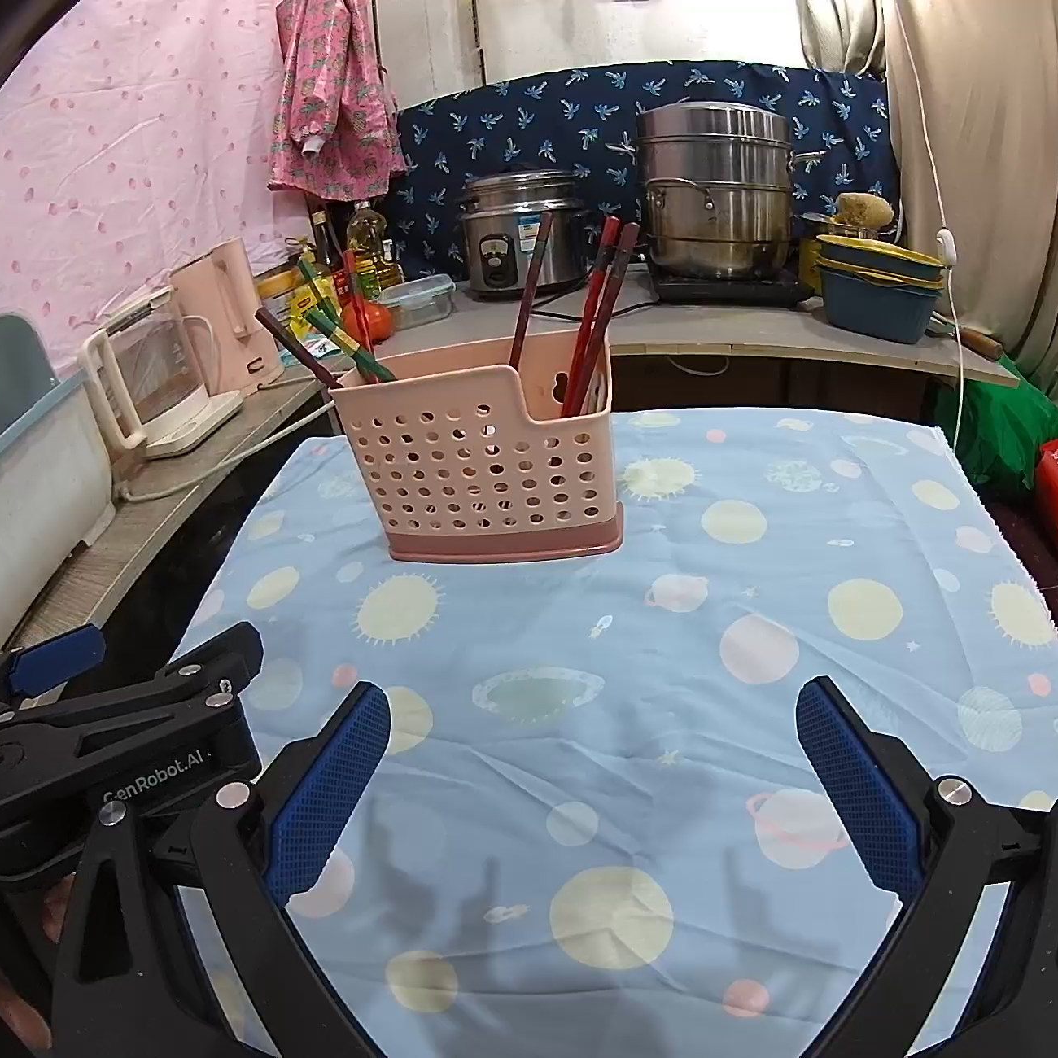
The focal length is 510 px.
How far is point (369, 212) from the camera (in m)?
0.815
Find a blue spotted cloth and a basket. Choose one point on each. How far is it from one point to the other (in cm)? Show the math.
Blue spotted cloth: at (592, 850), depth: about 20.2 cm
Basket: at (470, 461), depth: about 31.4 cm
Difference across the image: about 20.9 cm
Depth difference = 31.4 - 20.2 = 11.2 cm
Straight-line distance = sqrt(difference across the image^2 + depth difference^2) = sqrt(20.9^2 + 11.2^2) = 23.7 cm
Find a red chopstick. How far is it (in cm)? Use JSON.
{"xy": [611, 222], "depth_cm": 27.9}
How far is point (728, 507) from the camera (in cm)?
38.5
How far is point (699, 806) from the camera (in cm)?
21.3
